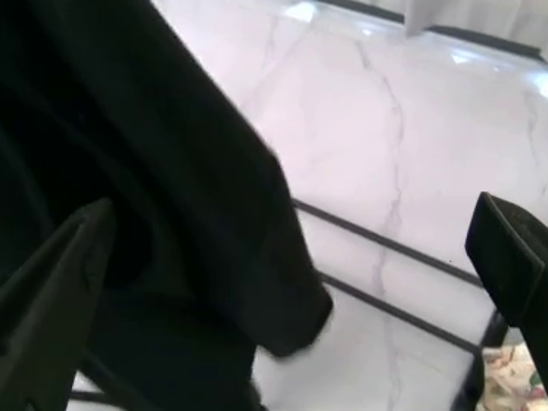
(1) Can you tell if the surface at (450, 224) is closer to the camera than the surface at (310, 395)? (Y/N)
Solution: N
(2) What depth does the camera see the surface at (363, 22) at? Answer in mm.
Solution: 1502 mm
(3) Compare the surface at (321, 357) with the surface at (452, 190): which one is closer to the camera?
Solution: the surface at (321, 357)
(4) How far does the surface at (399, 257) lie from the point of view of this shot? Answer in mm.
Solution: 1080 mm
